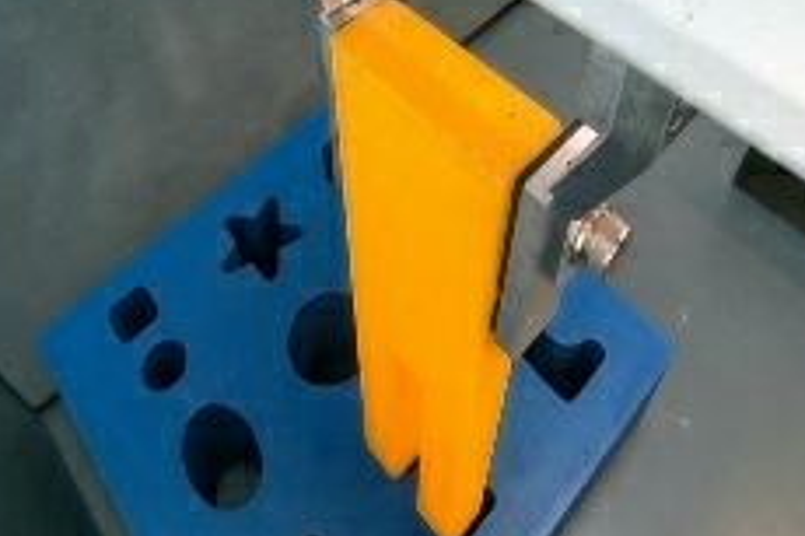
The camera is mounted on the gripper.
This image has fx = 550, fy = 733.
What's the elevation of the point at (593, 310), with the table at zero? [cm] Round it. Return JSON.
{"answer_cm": 5}
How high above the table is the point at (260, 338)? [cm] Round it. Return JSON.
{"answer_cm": 5}
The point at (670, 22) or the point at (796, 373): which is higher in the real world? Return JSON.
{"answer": "point at (670, 22)"}
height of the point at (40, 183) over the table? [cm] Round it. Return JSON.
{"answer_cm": 6}
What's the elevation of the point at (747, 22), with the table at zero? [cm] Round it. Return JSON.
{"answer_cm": 24}
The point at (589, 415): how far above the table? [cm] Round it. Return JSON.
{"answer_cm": 5}
